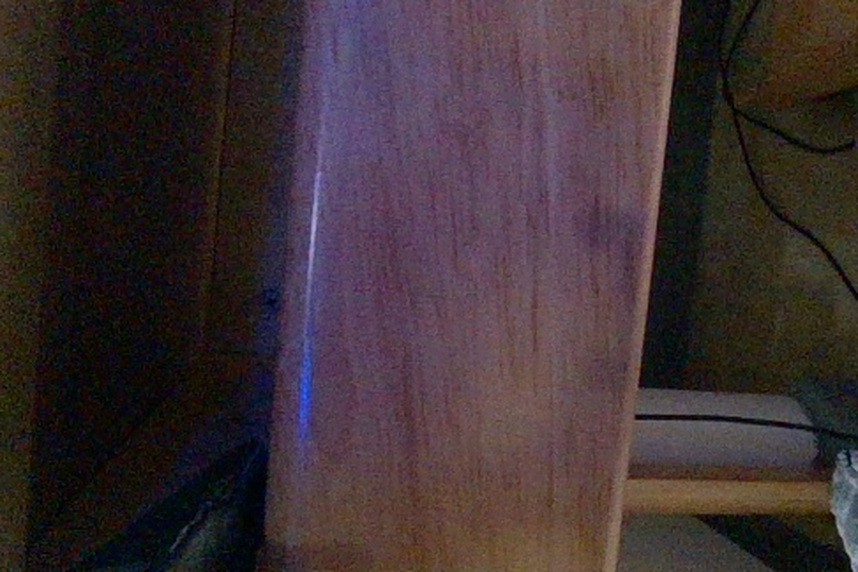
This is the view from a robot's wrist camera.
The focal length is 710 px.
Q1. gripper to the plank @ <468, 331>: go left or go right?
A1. Left, that's it.

